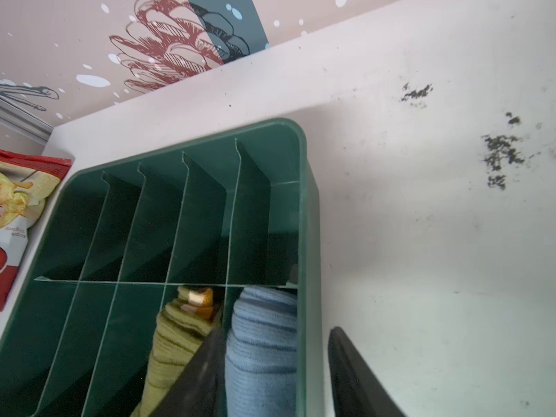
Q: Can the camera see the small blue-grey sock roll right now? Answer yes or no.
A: Yes
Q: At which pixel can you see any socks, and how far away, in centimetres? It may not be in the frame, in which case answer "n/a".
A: [175, 343], 15.0 centimetres
